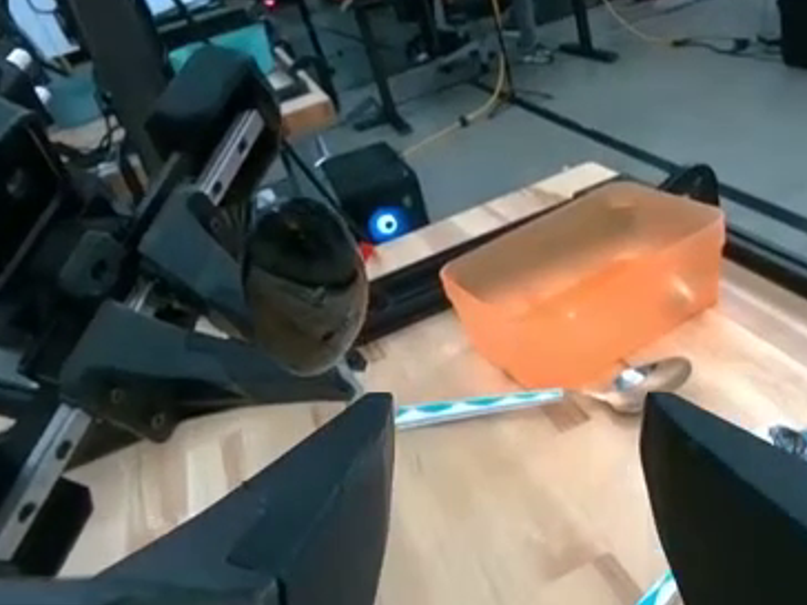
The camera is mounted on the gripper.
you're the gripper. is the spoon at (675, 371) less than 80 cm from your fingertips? Yes
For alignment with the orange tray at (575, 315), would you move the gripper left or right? Right
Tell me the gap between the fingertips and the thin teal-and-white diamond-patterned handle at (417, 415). 39.7 cm
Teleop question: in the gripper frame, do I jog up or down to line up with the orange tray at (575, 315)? Down
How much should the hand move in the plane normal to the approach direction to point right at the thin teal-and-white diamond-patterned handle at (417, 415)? 4.4 cm to the left and 19.1 cm down
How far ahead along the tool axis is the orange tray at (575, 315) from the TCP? 34.3 cm
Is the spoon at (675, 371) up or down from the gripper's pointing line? Down
